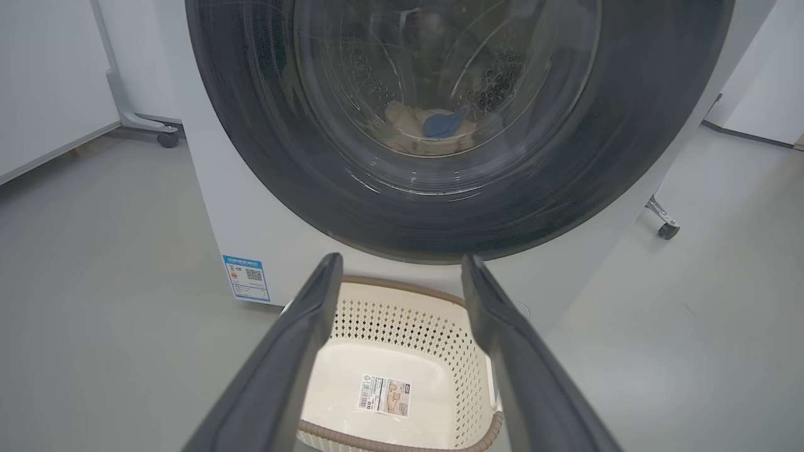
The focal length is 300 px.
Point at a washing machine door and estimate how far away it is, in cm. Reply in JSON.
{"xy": [628, 157], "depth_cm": 31.9}
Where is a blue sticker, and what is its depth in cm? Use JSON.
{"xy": [246, 277], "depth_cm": 53.9}
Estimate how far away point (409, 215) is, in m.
0.396
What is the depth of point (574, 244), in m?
0.437
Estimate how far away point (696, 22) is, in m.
0.243
